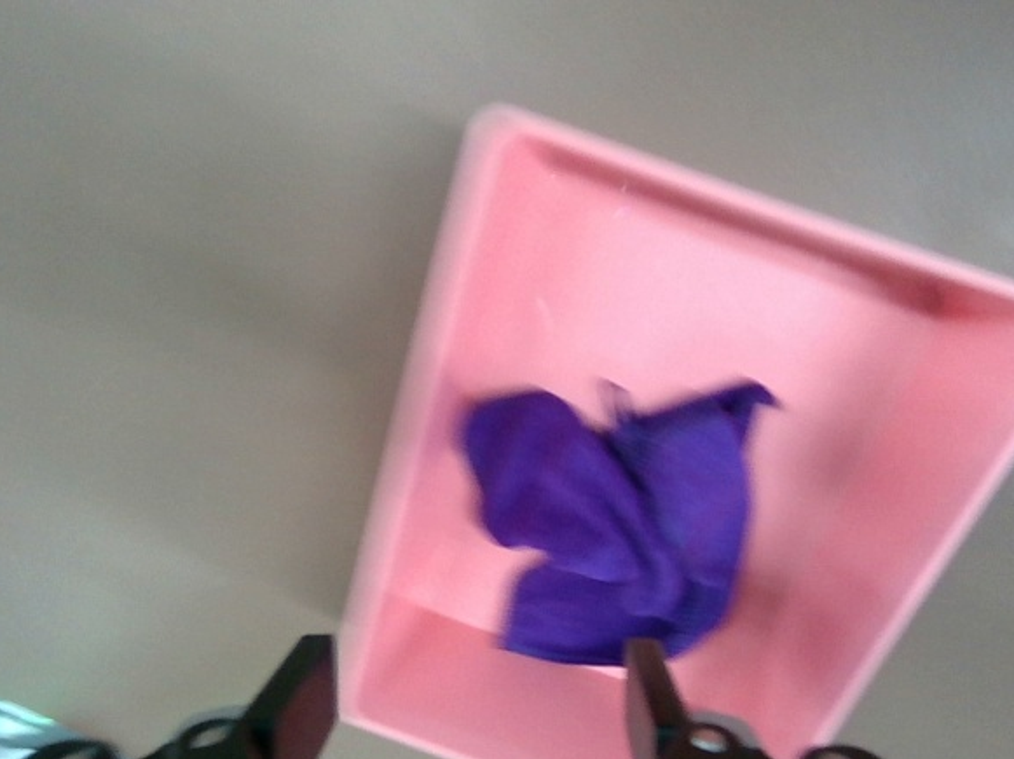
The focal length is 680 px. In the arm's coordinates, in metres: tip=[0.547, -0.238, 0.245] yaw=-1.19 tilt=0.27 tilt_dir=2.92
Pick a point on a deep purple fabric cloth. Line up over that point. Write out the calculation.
Deep purple fabric cloth: at (636, 506)
Where the gripper would land: (571, 385)
Offset right in the picture ≈ 0.039 m
Offset up in the picture ≈ -0.056 m
Picture right, in the arm's axes = (cos(yaw), sin(yaw)) = (cos(-1.19), sin(-1.19)) = (0.372, -0.928)
Picture up, in the arm's axes = (-sin(yaw), cos(yaw)) = (0.928, 0.372)
Move = offset right × picture right + offset up × picture up = 0.039 × (0.372, -0.928) + (-0.056) × (0.928, 0.372) = (-0.037, -0.057) m
Target = tip + move = (0.547, -0.238) + (-0.037, -0.057) = (0.510, -0.295) m
Length of the move = √((-0.037)² + (-0.057)²) = 0.068 m
Lined up to begin with (within 0.02 m)? 0.068 ≥ 0.02, so no
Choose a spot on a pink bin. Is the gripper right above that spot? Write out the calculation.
Pink bin: at (597, 262)
Where the gripper would land: (571, 385)
Offset right in the picture ≈ 0.014 m
Offset up in the picture ≈ 0.070 m
Picture right, in the arm's axes = (cos(yaw), sin(yaw)) = (cos(-1.19), sin(-1.19)) = (0.372, -0.928)
Picture up, in the arm's axes = (-sin(yaw), cos(yaw)) = (0.928, 0.372)
Move = offset right × picture right + offset up × picture up = 0.014 × (0.372, -0.928) + 0.070 × (0.928, 0.372) = (0.070, 0.013) m
Target = tip + move = (0.547, -0.238) + (0.070, 0.013) = (0.617, -0.225) m
Length of the move = √(0.070² + 0.013²) = 0.071 m
Lined up (within 0.02 m)? 0.071 ≥ 0.02, so no
